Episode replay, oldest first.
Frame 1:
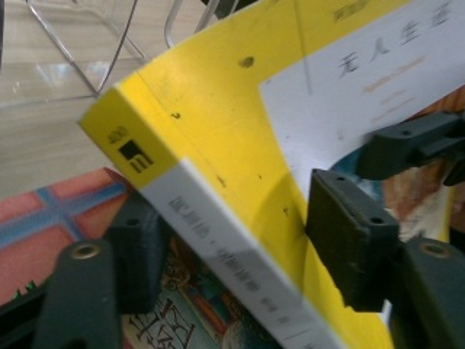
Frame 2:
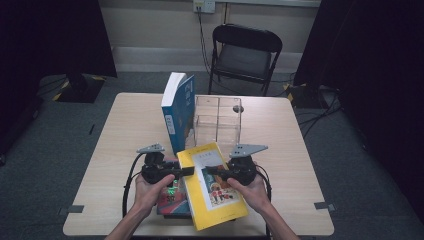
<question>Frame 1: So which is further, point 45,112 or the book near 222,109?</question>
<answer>Point 45,112</answer>
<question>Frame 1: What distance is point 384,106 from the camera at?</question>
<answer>151 millimeters</answer>
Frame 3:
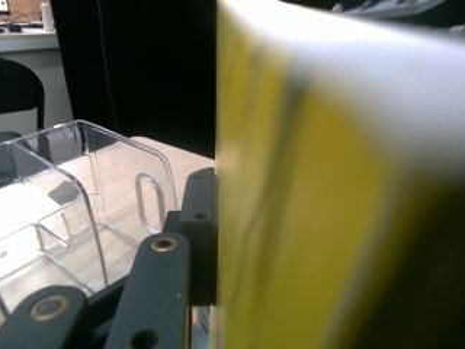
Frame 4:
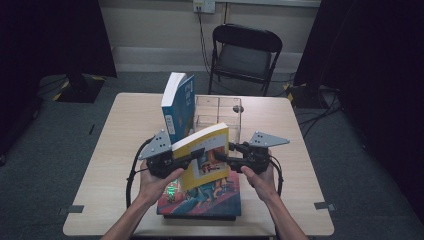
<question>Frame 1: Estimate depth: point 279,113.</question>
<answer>126 millimeters</answer>
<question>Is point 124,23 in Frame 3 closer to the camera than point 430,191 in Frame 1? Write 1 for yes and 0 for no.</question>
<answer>0</answer>
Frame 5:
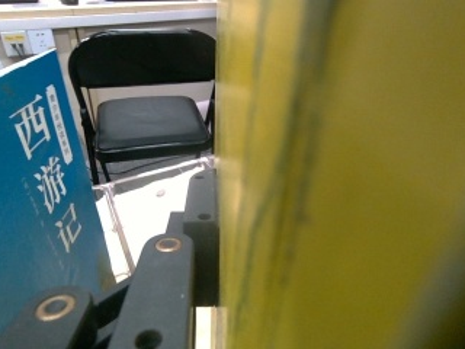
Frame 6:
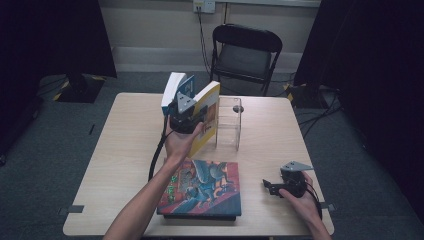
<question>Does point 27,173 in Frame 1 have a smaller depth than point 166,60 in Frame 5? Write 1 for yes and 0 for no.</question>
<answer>1</answer>
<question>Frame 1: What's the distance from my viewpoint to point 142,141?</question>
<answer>80 millimeters</answer>
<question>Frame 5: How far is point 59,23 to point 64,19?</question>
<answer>27 millimeters</answer>
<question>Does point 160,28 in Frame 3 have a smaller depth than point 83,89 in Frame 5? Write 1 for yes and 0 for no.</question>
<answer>0</answer>
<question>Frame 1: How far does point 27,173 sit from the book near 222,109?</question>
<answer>142 millimeters</answer>
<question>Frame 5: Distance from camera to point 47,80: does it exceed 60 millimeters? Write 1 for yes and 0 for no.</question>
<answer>1</answer>
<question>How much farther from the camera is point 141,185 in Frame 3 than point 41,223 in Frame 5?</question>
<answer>182 millimeters</answer>
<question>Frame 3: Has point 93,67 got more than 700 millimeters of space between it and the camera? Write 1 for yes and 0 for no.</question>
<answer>1</answer>
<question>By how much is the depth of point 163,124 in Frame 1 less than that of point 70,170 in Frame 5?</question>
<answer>98 millimeters</answer>
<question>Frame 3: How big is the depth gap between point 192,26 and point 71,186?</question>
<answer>882 millimeters</answer>
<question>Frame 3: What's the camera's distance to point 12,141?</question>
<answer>286 millimeters</answer>
